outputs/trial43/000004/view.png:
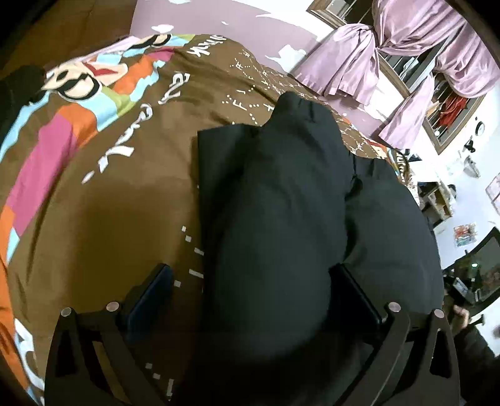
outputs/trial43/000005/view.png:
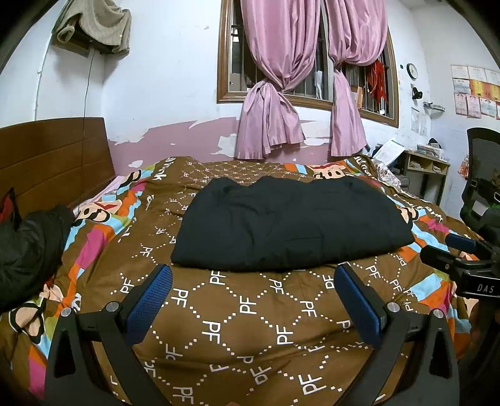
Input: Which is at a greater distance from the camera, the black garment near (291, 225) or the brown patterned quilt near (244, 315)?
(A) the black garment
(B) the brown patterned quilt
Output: (A)
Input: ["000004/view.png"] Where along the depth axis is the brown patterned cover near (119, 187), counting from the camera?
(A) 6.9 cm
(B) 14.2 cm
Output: (B)
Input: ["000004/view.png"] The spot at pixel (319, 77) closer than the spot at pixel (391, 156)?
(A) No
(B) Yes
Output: (B)
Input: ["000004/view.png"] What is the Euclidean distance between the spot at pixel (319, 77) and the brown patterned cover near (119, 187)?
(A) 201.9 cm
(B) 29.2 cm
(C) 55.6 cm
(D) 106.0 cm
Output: (D)
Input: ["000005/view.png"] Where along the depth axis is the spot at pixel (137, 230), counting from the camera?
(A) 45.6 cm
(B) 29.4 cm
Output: (A)
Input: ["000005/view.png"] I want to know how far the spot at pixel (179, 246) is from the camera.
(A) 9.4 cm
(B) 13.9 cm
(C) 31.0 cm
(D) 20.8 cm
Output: (C)
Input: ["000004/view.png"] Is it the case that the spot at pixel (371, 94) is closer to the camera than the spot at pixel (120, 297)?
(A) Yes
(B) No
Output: (B)
